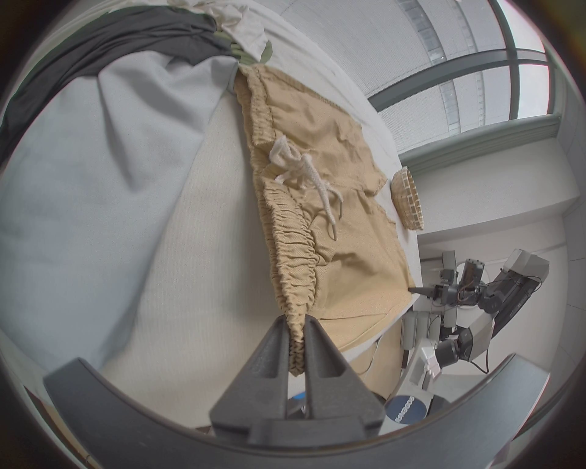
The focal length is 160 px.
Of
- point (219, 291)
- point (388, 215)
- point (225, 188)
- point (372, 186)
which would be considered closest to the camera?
point (219, 291)

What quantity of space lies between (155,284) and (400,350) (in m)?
2.893

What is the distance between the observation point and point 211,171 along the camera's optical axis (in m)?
0.134

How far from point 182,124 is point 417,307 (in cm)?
290.8

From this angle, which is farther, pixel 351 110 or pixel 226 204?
pixel 351 110

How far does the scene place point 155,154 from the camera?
0.089m

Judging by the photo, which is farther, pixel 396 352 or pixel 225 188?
pixel 396 352

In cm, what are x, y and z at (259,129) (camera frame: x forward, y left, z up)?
(15.1, 3.6, 11.5)

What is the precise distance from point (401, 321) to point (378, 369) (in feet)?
2.833

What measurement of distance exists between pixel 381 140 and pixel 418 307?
2.436 meters

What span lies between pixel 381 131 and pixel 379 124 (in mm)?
132

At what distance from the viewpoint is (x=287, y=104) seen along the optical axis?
188mm

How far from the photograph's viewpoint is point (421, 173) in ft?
4.932

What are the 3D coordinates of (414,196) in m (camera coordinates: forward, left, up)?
(0.646, -0.601, 0.188)

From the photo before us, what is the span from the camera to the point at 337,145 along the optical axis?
0.270 metres

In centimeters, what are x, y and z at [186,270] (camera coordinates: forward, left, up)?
(10.7, 8.2, -2.8)

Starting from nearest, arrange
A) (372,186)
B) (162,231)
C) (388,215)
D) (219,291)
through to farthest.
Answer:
1. (162,231)
2. (219,291)
3. (372,186)
4. (388,215)

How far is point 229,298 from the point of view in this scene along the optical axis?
125mm

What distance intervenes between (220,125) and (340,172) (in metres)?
0.197

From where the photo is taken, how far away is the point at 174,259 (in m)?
0.102

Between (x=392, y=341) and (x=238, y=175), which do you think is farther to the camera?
(x=392, y=341)

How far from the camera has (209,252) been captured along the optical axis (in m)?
0.122

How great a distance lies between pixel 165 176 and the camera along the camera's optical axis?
98mm
